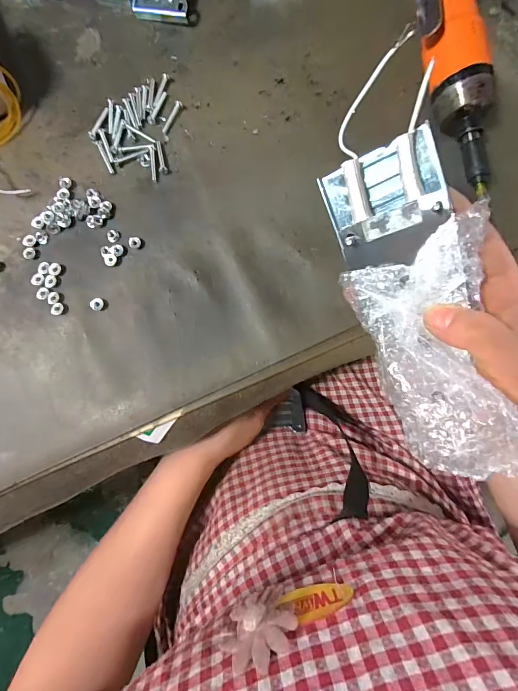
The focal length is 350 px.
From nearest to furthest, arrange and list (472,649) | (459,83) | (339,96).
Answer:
(472,649) < (459,83) < (339,96)

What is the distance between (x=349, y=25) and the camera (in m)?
0.274

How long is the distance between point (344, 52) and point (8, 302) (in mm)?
325

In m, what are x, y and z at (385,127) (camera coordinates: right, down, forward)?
(0.106, -0.183, 0.291)

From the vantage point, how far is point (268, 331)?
0.257 metres

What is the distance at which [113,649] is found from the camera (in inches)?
9.85

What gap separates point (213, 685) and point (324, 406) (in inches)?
9.75

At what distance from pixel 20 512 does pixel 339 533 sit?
0.809ft

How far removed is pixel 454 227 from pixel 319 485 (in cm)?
21.8

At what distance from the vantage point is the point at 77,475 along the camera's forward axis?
26.4 cm

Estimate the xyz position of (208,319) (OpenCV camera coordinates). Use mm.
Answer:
(-38, -19, 259)

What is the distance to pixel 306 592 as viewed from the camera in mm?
177

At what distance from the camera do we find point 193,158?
0.270 meters

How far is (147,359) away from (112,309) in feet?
0.151

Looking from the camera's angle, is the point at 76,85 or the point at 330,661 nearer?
the point at 330,661

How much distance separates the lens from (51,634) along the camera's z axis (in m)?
0.249

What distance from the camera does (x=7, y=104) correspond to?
0.263 m

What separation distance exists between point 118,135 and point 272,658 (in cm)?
34.3

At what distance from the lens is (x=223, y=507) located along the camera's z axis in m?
0.304

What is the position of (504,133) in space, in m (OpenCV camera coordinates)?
(0.196, -0.170, 0.277)

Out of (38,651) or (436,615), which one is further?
(38,651)

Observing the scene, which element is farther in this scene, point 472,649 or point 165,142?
point 165,142

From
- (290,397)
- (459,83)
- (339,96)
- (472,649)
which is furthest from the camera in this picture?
(290,397)
